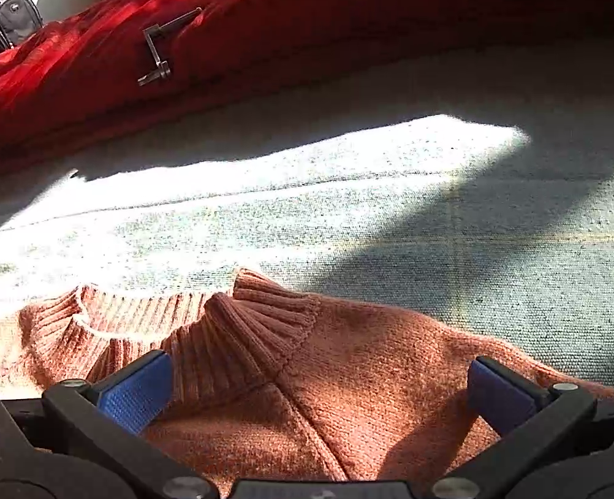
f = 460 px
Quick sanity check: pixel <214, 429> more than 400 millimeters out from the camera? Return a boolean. False
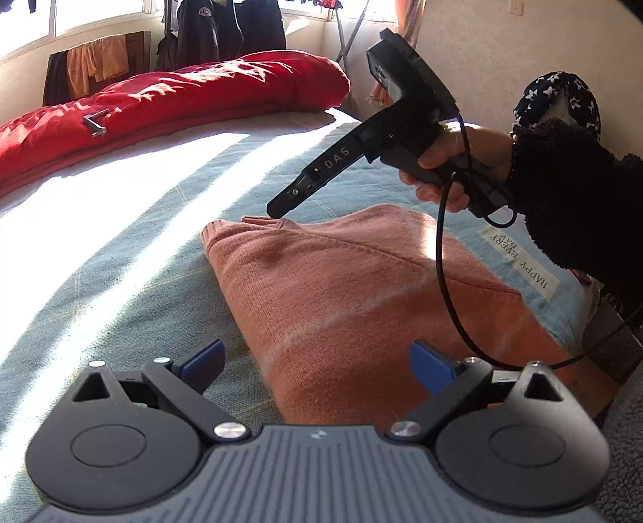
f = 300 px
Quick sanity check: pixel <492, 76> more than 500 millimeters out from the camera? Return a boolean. True
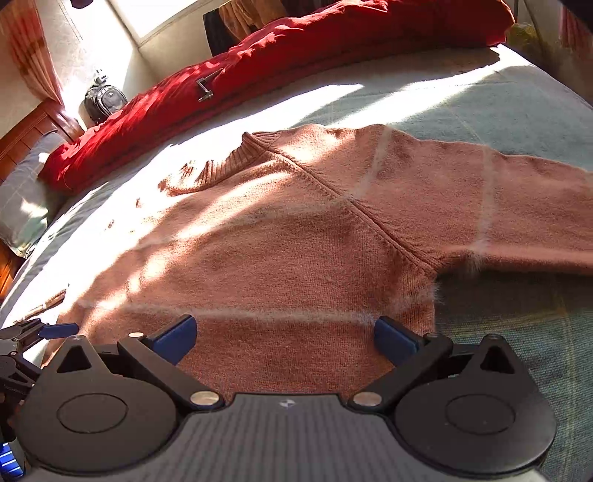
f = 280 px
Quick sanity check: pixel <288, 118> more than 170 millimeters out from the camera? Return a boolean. True
